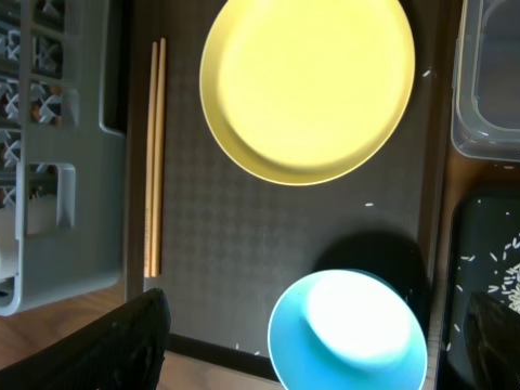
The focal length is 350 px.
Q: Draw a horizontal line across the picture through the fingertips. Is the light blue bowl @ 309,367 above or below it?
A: below
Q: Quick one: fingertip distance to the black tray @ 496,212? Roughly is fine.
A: around 0.22 m
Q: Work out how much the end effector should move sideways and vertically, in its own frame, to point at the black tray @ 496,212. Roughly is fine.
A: right by 0.14 m and down by 0.05 m
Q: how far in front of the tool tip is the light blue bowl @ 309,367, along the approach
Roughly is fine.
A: around 0.13 m
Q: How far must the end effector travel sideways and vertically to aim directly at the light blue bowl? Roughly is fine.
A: left by 0.00 m and down by 0.18 m
